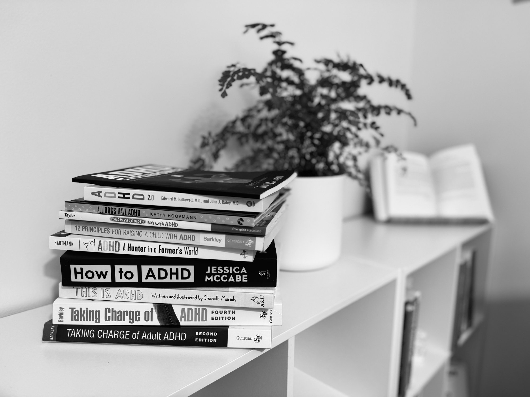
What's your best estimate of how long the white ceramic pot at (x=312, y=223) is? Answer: 5.0 inches.
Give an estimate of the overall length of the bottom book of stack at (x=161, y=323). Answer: 9.3 inches.
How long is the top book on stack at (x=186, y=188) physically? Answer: 8.5 inches.
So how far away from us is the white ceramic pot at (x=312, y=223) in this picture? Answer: 30.0 inches.
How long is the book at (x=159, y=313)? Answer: 9.1 inches.
